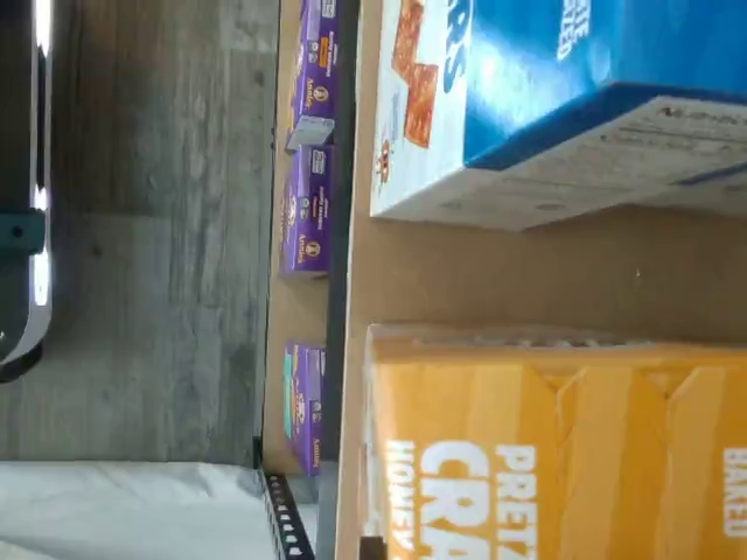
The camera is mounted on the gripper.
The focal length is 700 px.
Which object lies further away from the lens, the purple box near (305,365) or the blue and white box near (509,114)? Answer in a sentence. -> In terms of distance to the camera, between the purple box near (305,365) and the blue and white box near (509,114) the larger belongs to the purple box.
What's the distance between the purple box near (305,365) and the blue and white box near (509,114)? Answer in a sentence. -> Taking depth into account, the purple box near (305,365) and the blue and white box near (509,114) are 65.1 cm apart.
